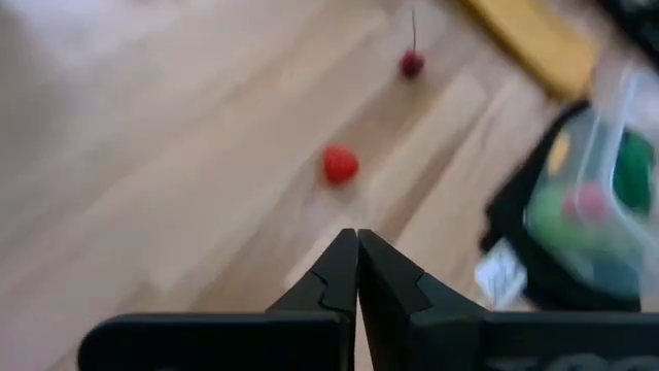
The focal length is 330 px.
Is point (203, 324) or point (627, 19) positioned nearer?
point (203, 324)

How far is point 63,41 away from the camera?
0.202 meters

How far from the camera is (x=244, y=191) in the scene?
0.216 metres

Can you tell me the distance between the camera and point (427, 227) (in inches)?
10.32

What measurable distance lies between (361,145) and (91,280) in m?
0.192

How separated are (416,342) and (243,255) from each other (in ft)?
0.537

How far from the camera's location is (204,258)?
0.641 feet

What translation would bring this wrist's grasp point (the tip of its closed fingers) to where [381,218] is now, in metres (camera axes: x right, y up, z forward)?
(0.027, -0.004, 0.139)

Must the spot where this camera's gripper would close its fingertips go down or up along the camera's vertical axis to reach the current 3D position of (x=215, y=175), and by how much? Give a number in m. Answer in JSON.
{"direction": "up", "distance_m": 0.027}

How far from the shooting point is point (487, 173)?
0.999ft

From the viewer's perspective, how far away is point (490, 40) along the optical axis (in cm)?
37.2

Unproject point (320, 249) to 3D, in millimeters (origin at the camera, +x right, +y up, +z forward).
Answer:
(-8, -41, 224)

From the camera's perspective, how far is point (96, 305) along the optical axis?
16.9 cm

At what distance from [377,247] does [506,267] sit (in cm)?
22.6

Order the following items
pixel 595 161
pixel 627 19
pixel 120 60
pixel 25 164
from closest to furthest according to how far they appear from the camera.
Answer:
pixel 25 164 < pixel 120 60 < pixel 595 161 < pixel 627 19

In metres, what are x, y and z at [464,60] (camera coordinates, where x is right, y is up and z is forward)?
(0.137, 0.132, 0.343)

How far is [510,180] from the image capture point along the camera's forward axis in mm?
306

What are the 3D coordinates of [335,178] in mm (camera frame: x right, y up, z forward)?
(2, 7, 231)

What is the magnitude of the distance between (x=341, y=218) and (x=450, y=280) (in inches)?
3.91

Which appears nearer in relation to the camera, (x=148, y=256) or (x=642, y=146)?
(x=148, y=256)

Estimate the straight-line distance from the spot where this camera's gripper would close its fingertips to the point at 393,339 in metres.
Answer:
0.043

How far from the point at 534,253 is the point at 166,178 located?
290 millimetres

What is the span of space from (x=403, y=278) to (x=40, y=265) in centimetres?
18.8

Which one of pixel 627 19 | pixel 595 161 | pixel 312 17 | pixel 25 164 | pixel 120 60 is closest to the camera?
pixel 25 164

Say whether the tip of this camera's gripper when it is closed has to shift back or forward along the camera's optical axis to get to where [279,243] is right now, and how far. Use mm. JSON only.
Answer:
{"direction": "forward", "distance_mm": 105}

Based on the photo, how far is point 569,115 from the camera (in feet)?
1.224
